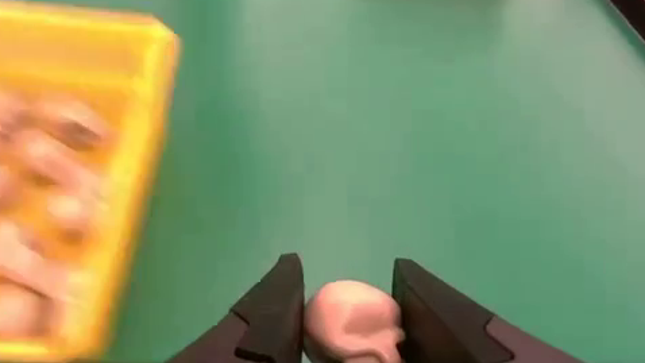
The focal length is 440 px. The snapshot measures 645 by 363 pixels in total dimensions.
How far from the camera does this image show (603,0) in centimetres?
40.5

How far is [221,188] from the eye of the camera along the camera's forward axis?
23.5 centimetres

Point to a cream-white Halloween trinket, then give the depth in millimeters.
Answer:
[354, 343], 83 millimeters

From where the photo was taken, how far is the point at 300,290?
86mm

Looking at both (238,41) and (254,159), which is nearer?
(254,159)

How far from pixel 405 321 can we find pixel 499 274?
6.49 inches

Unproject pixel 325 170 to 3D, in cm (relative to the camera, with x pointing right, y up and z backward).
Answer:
(0.2, 0.6, -25.1)

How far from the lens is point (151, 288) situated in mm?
194

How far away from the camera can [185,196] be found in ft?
0.748

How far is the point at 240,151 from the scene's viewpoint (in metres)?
0.251

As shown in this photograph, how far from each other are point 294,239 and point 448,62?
0.601ft

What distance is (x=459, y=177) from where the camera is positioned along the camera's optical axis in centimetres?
26.2

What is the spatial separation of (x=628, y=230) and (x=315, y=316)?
0.253 meters

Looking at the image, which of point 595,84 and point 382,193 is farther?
point 595,84

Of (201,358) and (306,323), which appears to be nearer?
(201,358)

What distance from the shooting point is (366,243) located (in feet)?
0.752

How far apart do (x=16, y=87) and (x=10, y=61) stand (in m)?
0.014

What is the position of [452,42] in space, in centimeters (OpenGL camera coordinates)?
(9.7, 10.4, -33.6)
